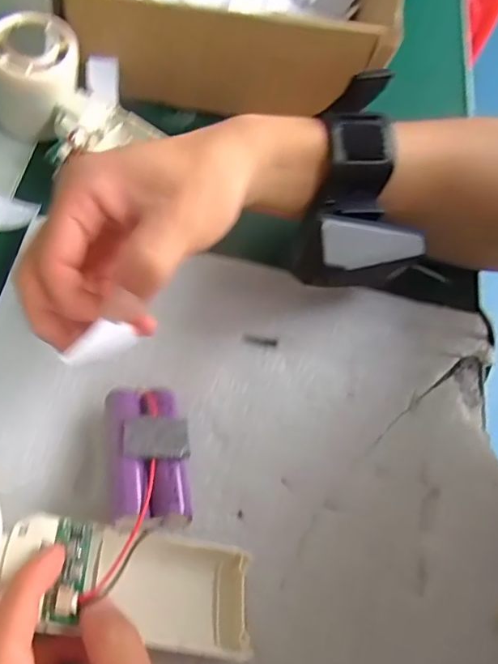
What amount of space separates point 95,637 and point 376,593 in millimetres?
133

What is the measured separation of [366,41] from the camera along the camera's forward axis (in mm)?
339

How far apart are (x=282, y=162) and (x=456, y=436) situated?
0.166 m

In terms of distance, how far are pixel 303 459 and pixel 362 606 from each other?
0.069 metres

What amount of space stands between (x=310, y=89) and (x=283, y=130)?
0.130 metres

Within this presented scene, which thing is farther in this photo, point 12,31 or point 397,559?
point 12,31

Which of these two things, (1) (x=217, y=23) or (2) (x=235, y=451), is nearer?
(2) (x=235, y=451)

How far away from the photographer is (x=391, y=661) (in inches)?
9.37

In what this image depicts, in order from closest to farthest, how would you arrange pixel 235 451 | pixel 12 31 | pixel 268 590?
pixel 268 590, pixel 235 451, pixel 12 31

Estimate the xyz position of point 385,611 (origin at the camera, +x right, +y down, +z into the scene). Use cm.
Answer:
(5.5, 12.8, 24.8)

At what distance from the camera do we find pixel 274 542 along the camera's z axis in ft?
0.818

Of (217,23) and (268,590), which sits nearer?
(268,590)

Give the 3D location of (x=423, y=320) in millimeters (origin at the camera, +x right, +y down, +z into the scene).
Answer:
(91, -4, 336)

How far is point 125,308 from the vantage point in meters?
0.203

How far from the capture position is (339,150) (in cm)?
27.1

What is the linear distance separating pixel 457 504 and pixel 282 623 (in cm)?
10.5

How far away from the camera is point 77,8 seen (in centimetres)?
31.3

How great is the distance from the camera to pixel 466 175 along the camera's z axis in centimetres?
30.8

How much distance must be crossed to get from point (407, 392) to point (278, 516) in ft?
0.332

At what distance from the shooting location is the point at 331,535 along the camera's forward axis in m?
0.259

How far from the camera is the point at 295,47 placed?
13.52 inches

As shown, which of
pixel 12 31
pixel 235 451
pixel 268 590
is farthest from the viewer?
pixel 12 31

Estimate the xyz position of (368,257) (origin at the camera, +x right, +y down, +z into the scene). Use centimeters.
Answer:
(5.1, -3.5, 27.9)
